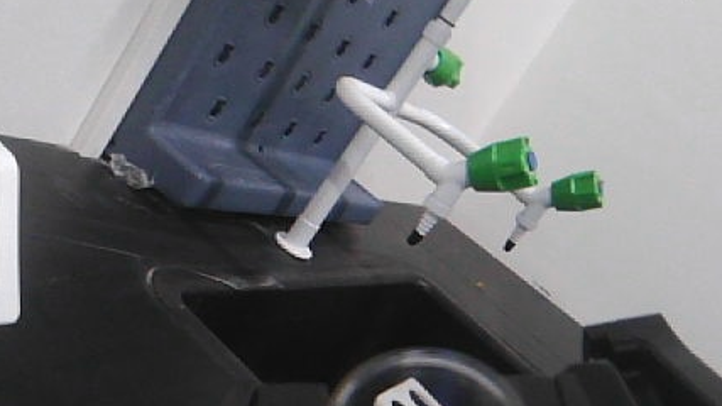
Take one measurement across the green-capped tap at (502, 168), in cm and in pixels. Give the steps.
Real size: about 4.0 cm
Endpoints: (498, 142), (506, 191)
Apparent size = sqrt((506 - 498)^2 + (191 - 142)^2) = 50 px
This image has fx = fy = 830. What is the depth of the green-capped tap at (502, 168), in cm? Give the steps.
Depth = focal length * real size / apparent size = 830 * 4.0 / 50 = 66.4 cm
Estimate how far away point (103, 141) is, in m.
0.769
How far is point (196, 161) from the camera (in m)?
0.774
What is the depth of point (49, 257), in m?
0.572
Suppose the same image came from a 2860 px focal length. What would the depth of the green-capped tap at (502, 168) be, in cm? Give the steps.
Depth = focal length * real size / apparent size = 2860 * 4.0 / 50 = 228.8 cm
